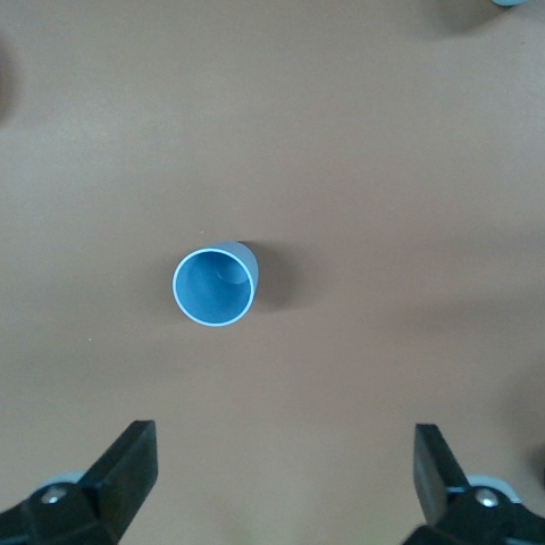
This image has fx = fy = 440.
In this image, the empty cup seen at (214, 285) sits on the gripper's left.
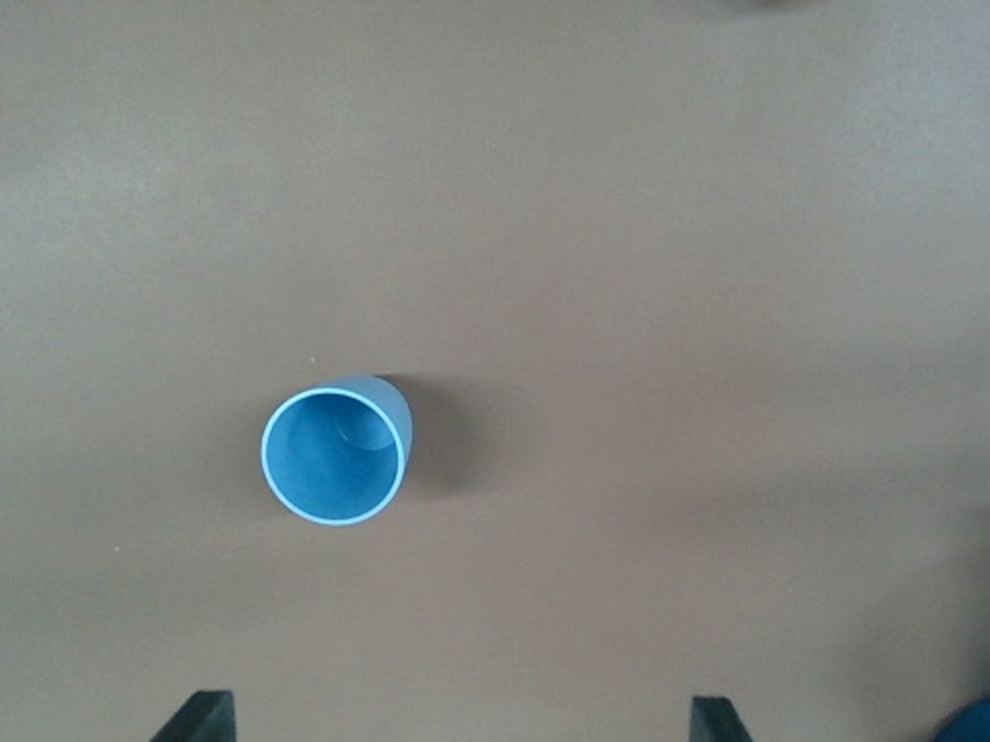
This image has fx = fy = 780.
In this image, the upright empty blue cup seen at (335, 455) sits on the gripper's left.
